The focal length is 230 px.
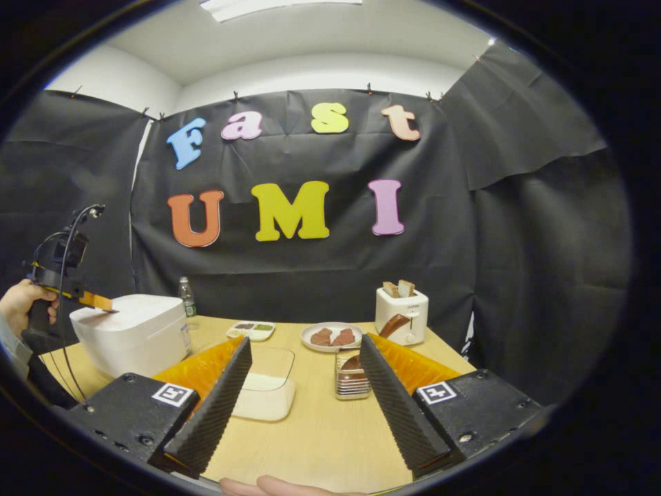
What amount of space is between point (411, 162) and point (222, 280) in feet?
3.876

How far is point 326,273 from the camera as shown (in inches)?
40.83

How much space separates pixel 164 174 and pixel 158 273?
0.638 m

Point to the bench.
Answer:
(312, 441)

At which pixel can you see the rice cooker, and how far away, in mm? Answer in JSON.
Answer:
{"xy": [133, 337], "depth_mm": 268}

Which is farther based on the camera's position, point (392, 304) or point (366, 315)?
point (366, 315)

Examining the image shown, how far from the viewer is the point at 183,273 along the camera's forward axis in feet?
3.099

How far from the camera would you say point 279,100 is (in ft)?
3.306

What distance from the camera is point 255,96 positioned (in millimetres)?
990

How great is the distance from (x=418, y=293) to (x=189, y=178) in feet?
3.938

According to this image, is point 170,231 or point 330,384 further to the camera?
point 170,231

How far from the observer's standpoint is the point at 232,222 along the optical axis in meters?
0.983

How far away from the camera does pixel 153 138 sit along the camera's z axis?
0.912m

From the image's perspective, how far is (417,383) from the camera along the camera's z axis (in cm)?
8.3

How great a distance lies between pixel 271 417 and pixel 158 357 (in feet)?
0.946

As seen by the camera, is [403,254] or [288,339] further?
[403,254]

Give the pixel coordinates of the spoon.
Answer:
(390, 326)

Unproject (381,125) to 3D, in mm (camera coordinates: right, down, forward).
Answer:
(307, -767, 1041)

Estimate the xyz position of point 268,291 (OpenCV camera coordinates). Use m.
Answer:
(-0.293, 0.240, 1.017)

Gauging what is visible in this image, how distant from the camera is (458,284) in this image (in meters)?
1.007
